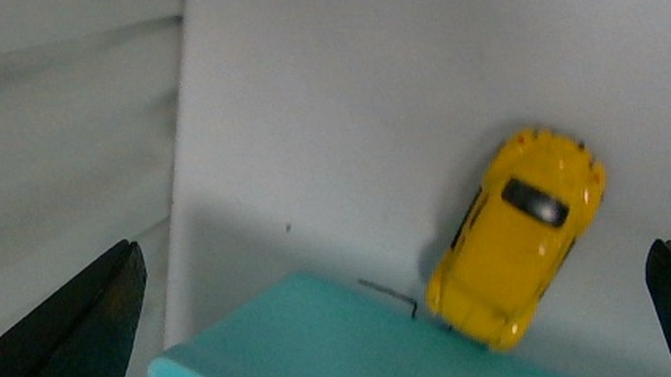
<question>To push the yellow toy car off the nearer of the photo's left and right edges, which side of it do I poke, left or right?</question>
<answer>Left.</answer>
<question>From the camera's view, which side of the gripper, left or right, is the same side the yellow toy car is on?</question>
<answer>Right.</answer>
